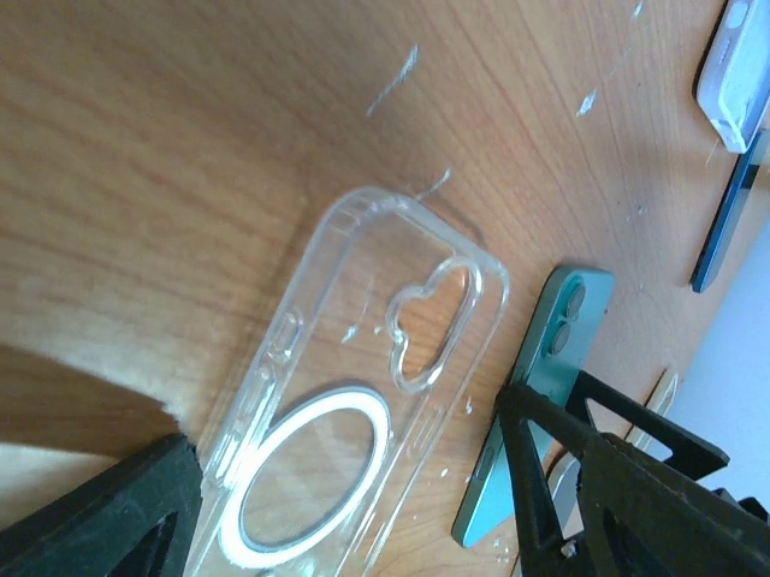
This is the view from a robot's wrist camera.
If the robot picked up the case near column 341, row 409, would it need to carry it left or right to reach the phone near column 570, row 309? right
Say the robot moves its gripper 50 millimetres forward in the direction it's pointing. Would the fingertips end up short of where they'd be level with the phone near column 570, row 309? yep
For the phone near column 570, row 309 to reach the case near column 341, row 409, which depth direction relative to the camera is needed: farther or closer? closer
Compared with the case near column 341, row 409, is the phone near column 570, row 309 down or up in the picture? up
